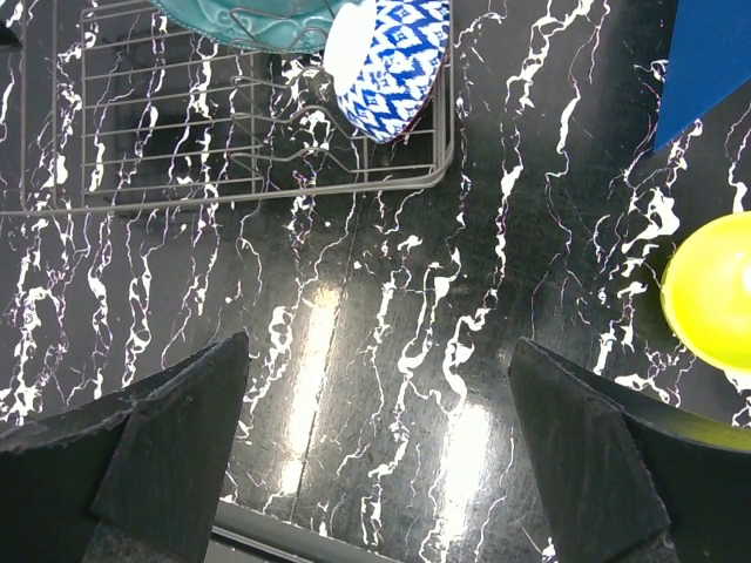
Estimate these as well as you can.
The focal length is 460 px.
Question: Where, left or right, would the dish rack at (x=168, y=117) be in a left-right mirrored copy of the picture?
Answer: right

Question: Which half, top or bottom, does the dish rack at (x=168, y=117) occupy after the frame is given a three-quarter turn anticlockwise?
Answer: top

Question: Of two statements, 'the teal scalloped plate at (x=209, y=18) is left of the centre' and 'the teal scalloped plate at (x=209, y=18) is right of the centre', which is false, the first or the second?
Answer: the second

